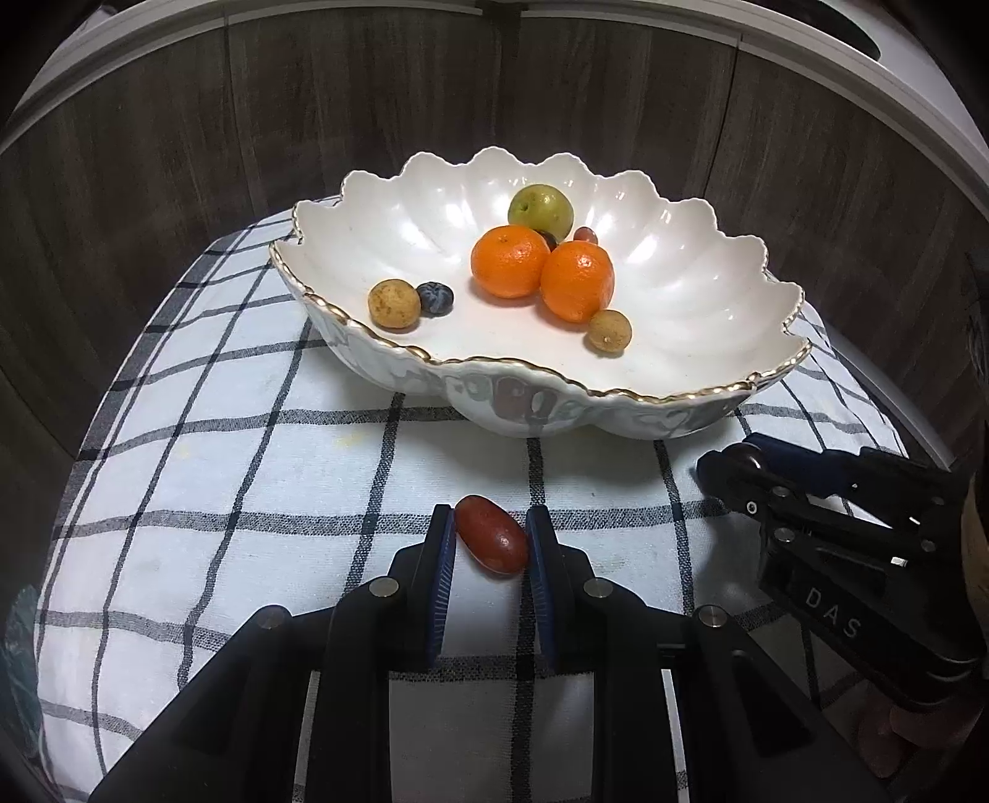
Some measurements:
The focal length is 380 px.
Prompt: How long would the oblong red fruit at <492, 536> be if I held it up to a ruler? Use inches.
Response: about 1.2 inches

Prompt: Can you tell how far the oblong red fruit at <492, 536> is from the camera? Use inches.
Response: about 4.5 inches

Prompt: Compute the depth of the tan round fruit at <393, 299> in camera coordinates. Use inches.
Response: about 6.9 inches

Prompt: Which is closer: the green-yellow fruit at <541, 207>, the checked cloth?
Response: the checked cloth

